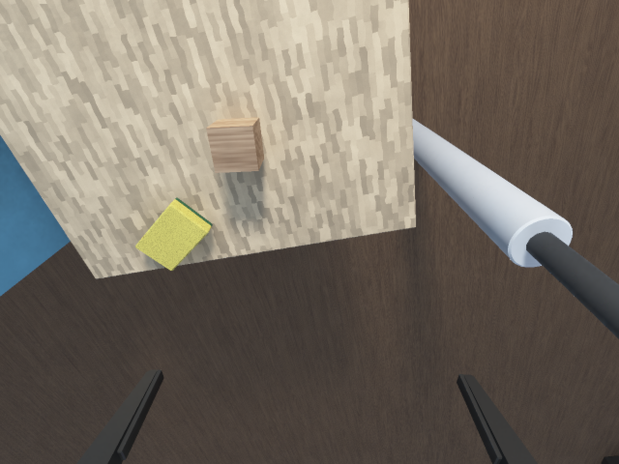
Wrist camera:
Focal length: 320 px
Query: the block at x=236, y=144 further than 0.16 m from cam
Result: yes
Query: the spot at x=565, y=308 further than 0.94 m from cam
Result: yes
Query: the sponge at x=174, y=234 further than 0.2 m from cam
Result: yes
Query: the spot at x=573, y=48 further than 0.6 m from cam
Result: yes
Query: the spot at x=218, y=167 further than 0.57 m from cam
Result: no
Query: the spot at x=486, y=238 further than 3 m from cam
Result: no
